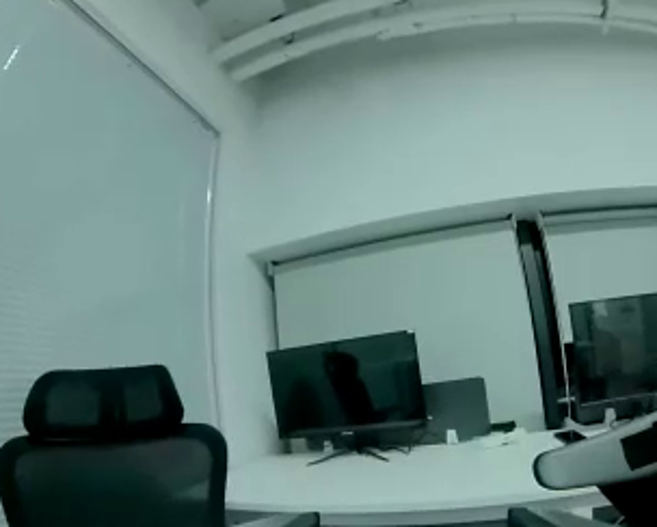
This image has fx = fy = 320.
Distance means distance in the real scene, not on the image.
What is the Euclidean distance between the point at (336, 430) and the point at (273, 221)? No need to be exact. 117 cm
The point at (333, 197) to the point at (629, 281), how far? No need to be exact. 160 cm
Give the depth of the point at (405, 201) relative to the camera. No need to be exact. 161 cm
Which is at less depth: the point at (273, 221) or the point at (409, 273)? The point at (409, 273)
